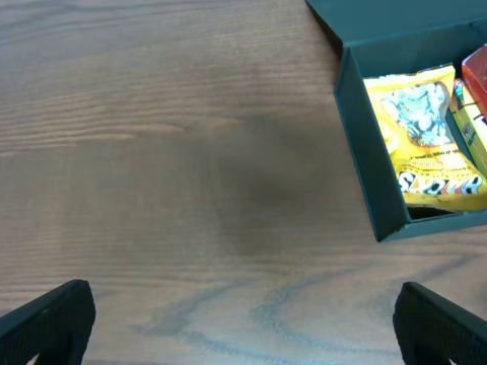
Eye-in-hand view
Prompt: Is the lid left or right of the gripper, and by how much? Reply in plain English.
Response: From here, 12.8 centimetres to the right.

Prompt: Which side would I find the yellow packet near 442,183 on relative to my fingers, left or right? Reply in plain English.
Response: Should be right.

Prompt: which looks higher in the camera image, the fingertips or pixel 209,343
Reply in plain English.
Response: In the camera image, the fingertips appear higher than pixel 209,343.

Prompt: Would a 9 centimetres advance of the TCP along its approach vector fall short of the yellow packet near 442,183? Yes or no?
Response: yes

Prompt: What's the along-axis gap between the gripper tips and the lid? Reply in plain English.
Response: Roughly 31.8 centimetres ahead of the tips.

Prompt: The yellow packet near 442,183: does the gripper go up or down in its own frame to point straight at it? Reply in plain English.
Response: It's down in the gripper's frame.

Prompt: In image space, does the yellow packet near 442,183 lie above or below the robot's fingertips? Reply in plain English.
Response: The yellow packet near 442,183 appears above the robot's fingertips in the shot.

